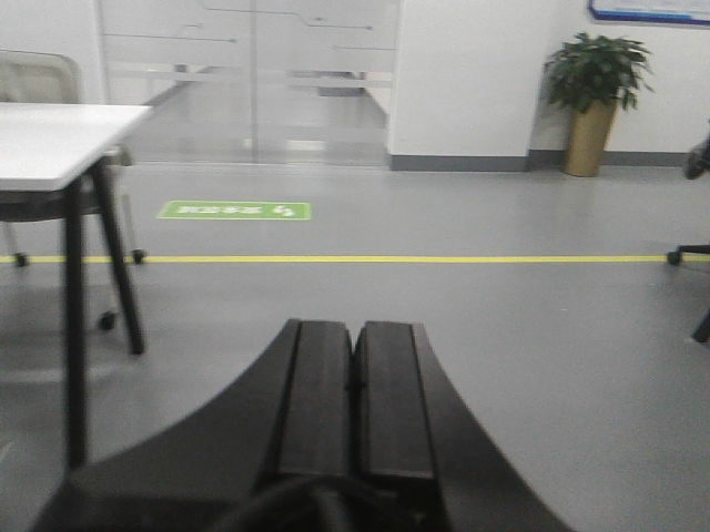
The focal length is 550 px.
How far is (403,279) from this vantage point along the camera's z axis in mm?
2204

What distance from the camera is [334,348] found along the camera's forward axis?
0.110 meters

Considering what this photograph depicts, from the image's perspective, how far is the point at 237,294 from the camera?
6.812ft

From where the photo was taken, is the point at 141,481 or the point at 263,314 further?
the point at 263,314

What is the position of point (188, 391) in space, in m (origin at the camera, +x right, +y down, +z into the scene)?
(-0.453, 0.447, 1.633)

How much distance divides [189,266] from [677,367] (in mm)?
1819

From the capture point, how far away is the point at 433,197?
10.446ft

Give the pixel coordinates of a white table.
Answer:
(62, 140)

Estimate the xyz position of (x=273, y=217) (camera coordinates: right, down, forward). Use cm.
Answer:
(-36.5, -12.8, 296.1)

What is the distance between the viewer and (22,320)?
2.002 meters

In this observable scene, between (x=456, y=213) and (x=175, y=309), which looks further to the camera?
(x=456, y=213)

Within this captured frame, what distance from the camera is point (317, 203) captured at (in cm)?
316.6

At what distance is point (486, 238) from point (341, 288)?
0.871m

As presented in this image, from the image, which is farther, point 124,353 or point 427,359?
point 124,353

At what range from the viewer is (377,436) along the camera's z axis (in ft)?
0.282

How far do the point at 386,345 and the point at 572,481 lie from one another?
1.410 m

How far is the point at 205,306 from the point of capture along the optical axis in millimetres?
2000

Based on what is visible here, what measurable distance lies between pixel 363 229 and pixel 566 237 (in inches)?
38.71
